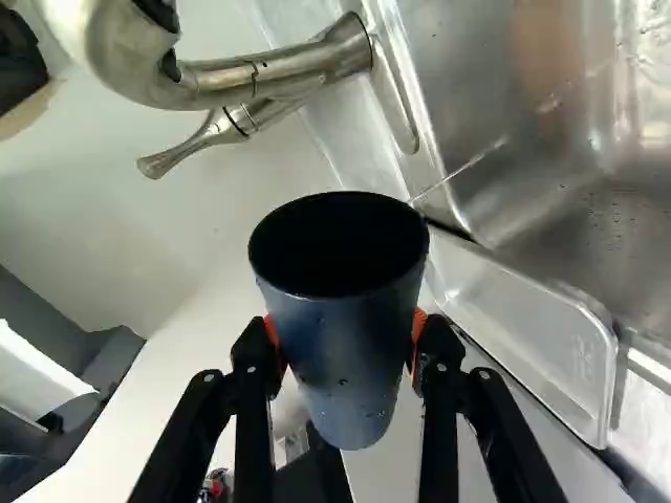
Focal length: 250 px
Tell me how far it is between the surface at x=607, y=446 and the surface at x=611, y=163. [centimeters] It's about 32.5cm.
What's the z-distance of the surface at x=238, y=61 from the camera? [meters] Roughly 0.188m.
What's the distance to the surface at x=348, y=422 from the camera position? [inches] I'd estimate 4.8in.
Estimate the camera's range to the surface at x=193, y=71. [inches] About 6.4in from the camera.
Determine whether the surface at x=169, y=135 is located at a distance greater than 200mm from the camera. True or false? True.
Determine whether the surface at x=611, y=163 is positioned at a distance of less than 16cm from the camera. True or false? False.
